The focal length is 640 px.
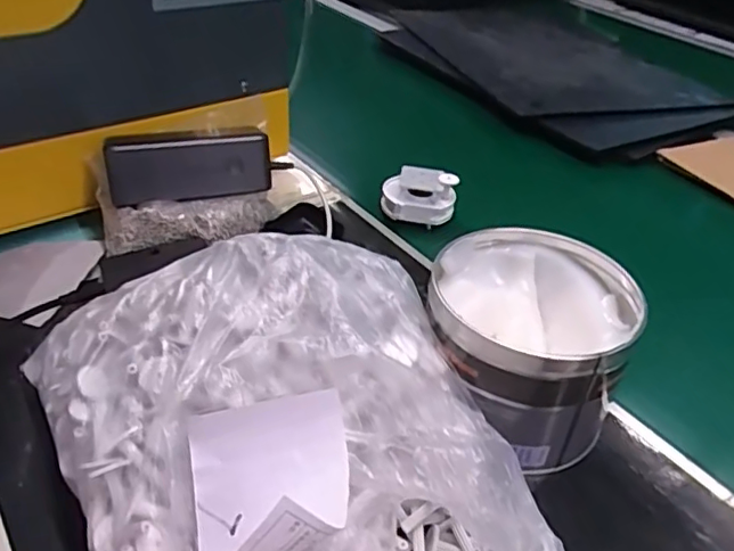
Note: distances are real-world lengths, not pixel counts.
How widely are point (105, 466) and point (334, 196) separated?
1.294ft

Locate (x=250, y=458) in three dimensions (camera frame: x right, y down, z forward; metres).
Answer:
(-0.055, 0.087, 0.302)

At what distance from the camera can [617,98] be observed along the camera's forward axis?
0.890 m

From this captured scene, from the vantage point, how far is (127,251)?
501mm

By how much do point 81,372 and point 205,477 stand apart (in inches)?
3.66

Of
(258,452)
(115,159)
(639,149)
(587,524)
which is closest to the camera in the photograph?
(258,452)

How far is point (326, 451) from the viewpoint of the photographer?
0.303 meters

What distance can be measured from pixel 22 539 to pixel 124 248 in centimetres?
22.6

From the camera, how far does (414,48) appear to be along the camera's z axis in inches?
40.03

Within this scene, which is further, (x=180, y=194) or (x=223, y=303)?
(x=180, y=194)

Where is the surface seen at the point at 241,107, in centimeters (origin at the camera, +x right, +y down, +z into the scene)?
(-11.7, -15.6, 58.9)

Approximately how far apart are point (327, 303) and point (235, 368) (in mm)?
57

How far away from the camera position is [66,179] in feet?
1.770

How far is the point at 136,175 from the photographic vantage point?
500 mm

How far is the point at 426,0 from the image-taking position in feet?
4.297

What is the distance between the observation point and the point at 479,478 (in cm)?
29.7

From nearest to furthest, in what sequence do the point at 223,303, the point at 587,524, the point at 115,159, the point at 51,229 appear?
1. the point at 223,303
2. the point at 587,524
3. the point at 115,159
4. the point at 51,229

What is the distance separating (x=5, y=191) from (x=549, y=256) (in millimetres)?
429

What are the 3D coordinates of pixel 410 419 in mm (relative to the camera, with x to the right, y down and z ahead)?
(22, 74, 326)

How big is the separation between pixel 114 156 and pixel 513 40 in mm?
731

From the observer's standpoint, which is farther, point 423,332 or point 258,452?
point 423,332

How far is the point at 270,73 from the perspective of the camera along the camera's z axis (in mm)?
748
